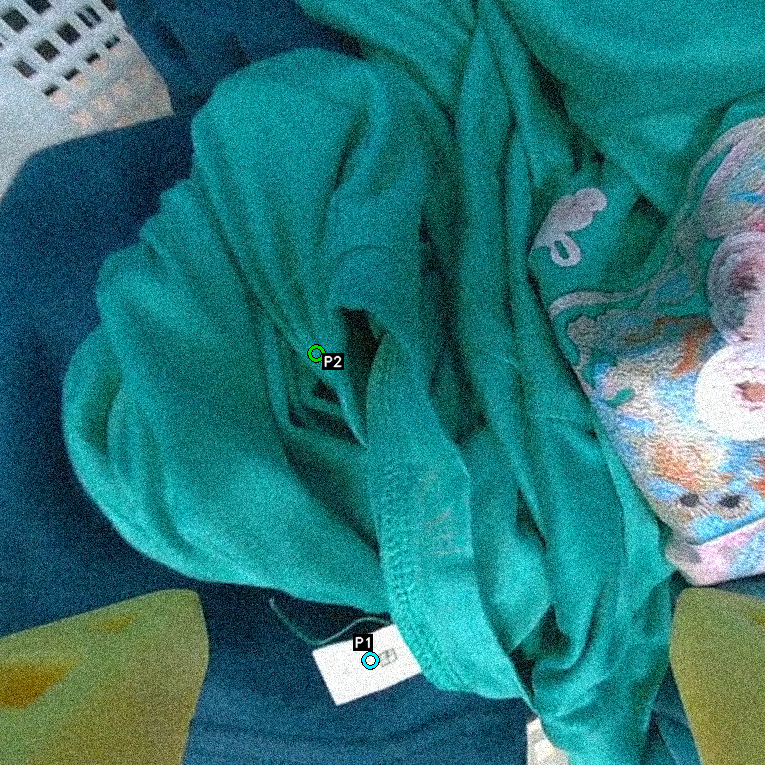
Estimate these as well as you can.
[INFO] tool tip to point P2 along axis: 53 millimetres.
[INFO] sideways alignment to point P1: Left: 15 millimetres.
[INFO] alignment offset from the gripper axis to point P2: Left: 25 millimetres; up: 21 millimetres.
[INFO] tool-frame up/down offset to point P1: Down: 51 millimetres.
